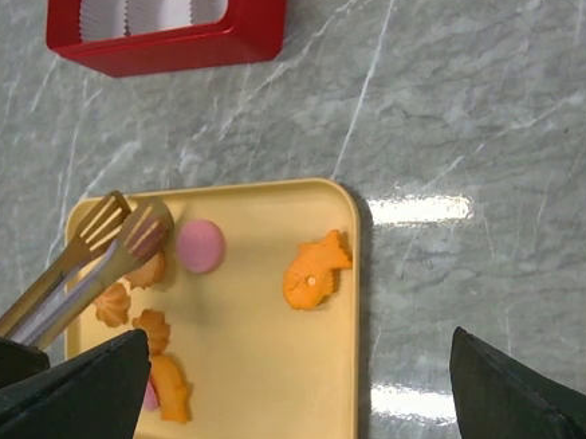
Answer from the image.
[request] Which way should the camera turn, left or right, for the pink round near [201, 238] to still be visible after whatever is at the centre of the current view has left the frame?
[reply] left
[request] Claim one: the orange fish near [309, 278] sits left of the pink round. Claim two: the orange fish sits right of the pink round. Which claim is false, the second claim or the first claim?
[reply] the first claim
